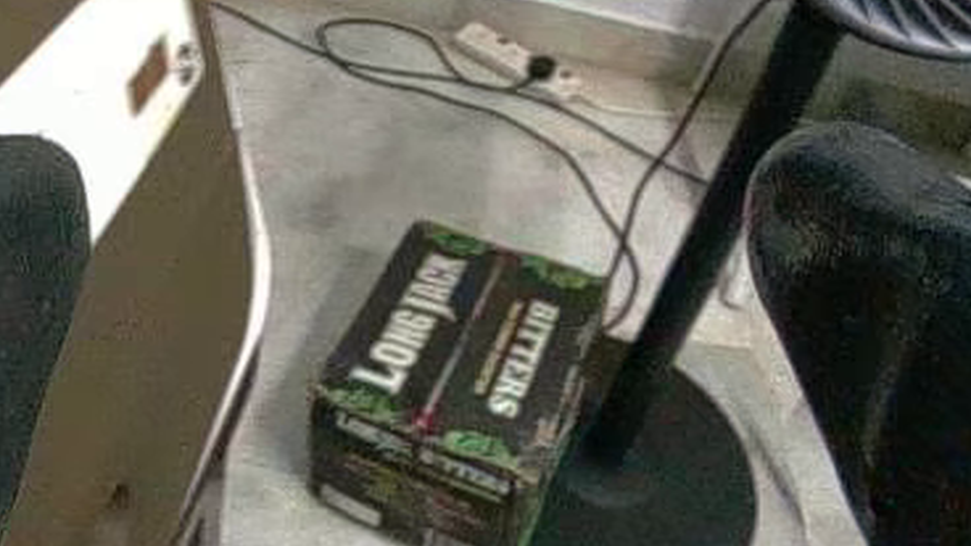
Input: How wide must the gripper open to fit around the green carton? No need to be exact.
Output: 8 in.
